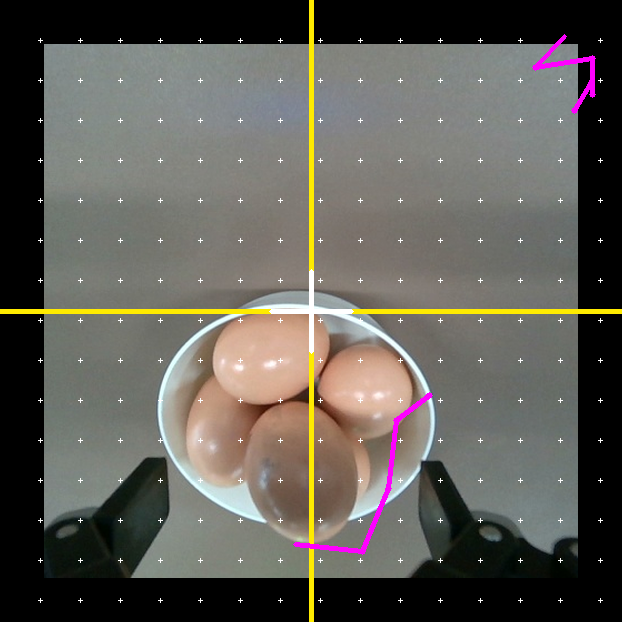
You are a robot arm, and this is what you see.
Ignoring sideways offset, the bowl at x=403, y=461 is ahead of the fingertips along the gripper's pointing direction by 3.2 centimeters.
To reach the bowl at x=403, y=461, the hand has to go right.
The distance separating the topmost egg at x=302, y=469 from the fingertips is 0.8 centimeters.
